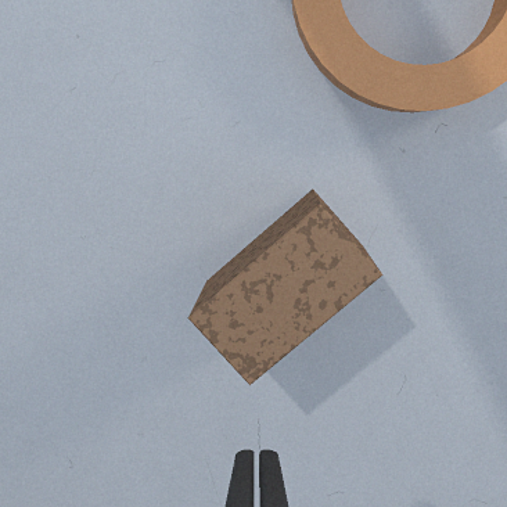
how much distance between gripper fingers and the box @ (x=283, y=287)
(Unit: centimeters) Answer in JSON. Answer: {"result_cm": 10.9}
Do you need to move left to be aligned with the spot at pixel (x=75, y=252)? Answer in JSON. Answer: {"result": true}
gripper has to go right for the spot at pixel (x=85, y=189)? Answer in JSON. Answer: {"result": false}
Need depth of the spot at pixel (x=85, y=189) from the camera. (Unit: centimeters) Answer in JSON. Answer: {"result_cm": 29.2}
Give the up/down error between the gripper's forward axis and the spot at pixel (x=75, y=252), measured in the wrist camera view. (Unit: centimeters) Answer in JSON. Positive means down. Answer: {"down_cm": -0.5}
